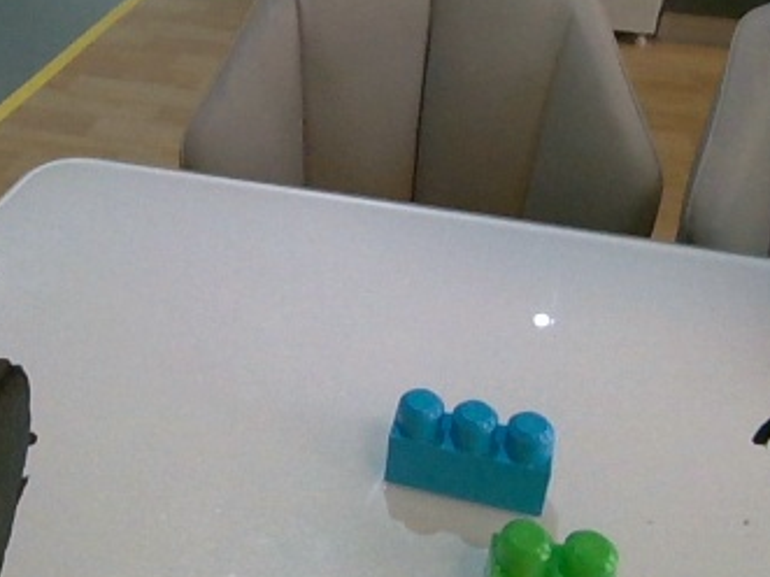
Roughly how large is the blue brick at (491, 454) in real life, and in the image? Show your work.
Physical span ≈ 9.4 cm
Opposite edges: (389, 432), (551, 467)
Apparent span = √((551 − 389)² + (467 − 432)²) = 166 px
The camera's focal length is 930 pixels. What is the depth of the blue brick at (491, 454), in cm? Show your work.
Depth = focal length × physical span ÷ apparent span = 930 × 9.4 ÷ 166 = 52.7 cm
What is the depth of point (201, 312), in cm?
72.2
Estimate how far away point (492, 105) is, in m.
0.92
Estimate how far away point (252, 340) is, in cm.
69.4
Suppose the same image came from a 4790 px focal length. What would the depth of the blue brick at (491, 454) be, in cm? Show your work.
Depth = focal length × physical span ÷ apparent span = 4790 × 9.4 ÷ 166 = 271.2 cm
